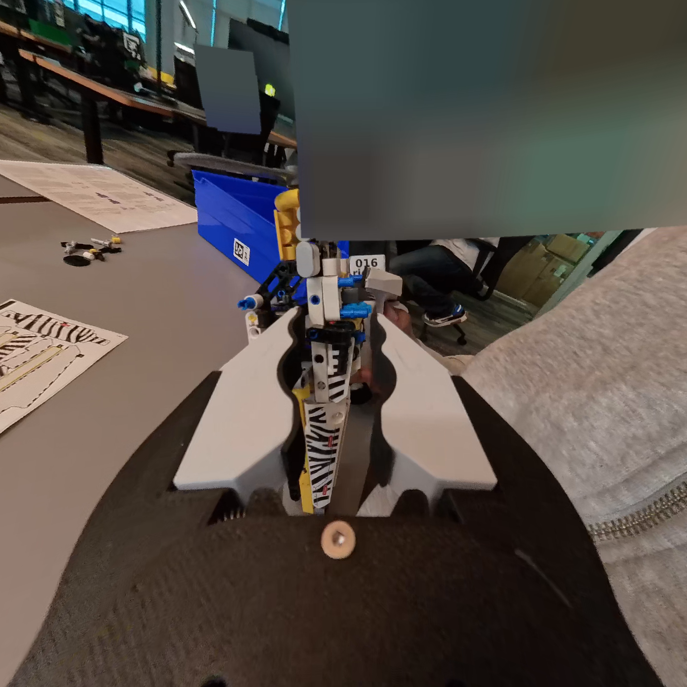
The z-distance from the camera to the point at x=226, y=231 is 18.5 inches.
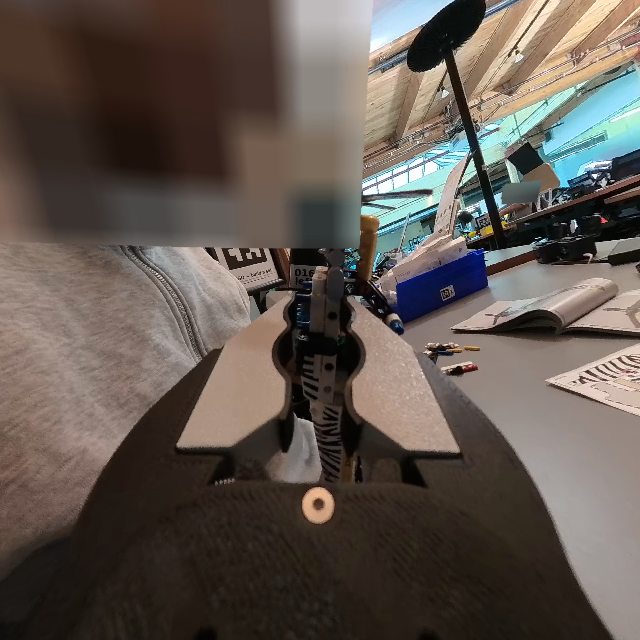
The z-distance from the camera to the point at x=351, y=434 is 3.0 inches.
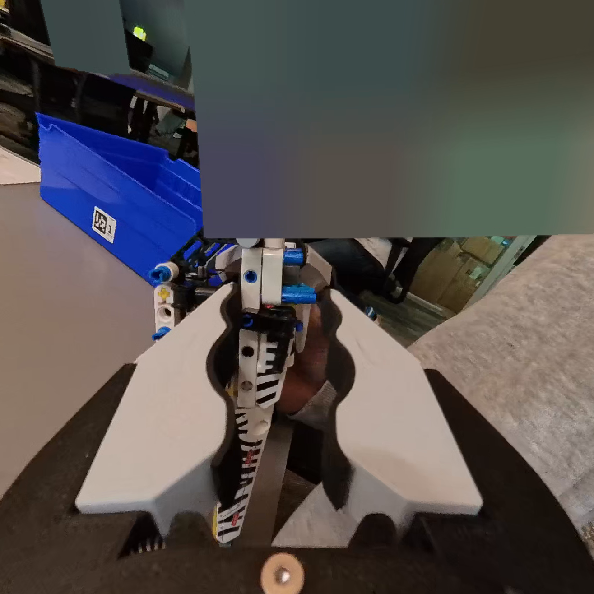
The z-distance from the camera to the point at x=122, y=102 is 89.2 inches.
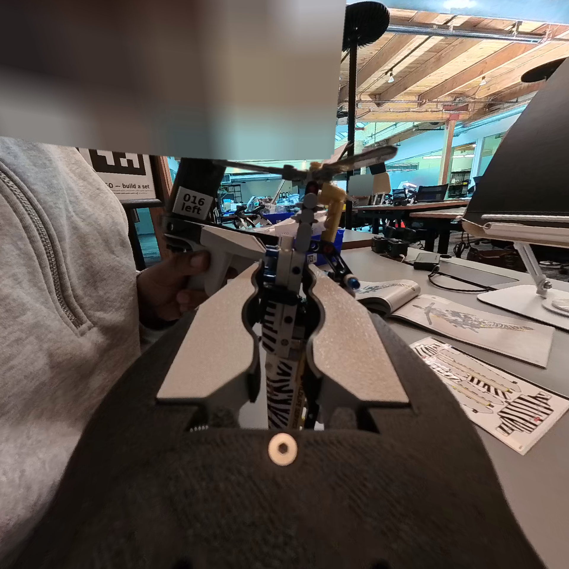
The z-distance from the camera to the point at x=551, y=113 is 15.1 inches.
